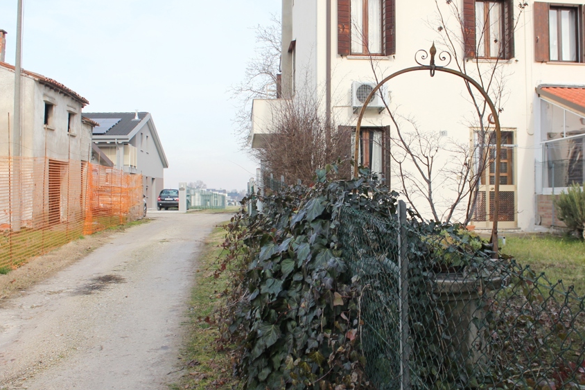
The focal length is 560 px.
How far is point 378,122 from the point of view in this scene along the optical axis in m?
13.7

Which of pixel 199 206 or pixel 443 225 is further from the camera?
pixel 199 206

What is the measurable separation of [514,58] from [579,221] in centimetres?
528

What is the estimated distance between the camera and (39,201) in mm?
12877

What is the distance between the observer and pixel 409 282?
2.74 m

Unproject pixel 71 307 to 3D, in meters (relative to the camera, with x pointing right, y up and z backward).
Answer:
(-2.71, -1.39, -7.00)

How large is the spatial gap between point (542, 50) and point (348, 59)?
4993mm

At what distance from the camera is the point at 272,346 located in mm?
3422

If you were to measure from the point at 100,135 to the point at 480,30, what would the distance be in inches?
1006

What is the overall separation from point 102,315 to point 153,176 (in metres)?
38.8

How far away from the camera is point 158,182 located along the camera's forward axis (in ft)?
152

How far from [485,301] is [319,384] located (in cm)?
124

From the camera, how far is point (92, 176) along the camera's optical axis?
16.8 meters

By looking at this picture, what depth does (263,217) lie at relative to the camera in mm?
5251

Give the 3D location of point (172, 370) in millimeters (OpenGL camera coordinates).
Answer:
(-987, -1457, -4692)

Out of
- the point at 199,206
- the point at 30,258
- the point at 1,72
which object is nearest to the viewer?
the point at 30,258

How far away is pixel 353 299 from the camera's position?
309 centimetres

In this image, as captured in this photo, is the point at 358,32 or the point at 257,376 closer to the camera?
the point at 257,376

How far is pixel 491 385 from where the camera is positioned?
2.51 meters

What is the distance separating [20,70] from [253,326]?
46.6 feet

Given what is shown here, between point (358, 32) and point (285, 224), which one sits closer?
point (285, 224)

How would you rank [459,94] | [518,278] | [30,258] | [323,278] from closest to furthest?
[518,278], [323,278], [30,258], [459,94]

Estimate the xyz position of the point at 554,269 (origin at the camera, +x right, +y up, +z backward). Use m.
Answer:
(3.59, -1.02, -7.50)
